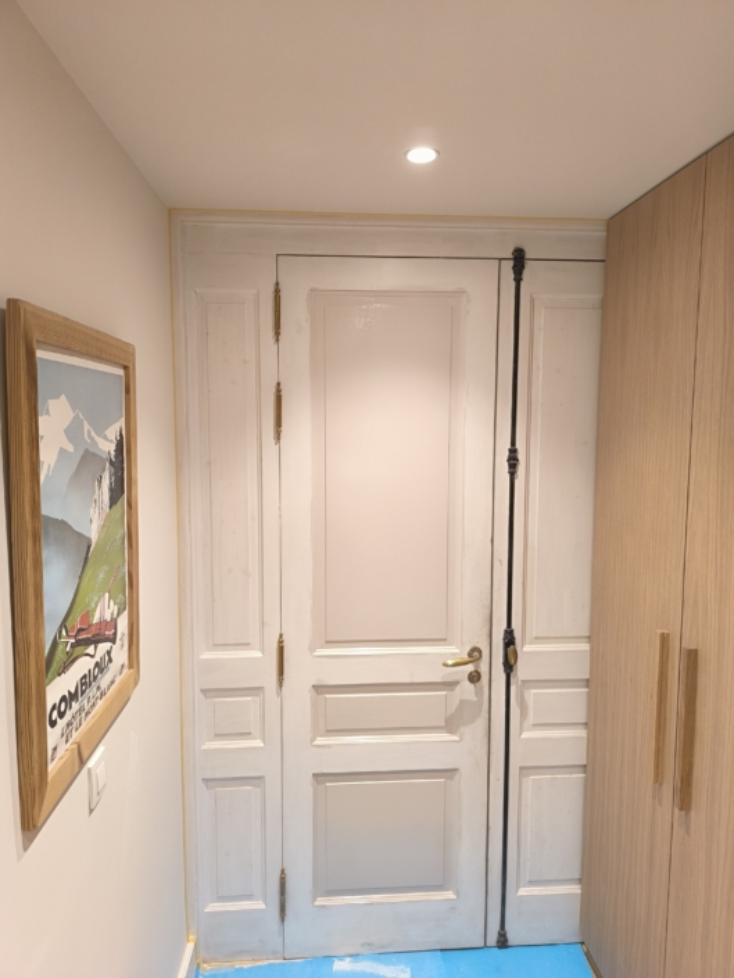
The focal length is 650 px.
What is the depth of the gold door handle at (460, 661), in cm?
211.5
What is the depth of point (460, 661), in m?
2.089
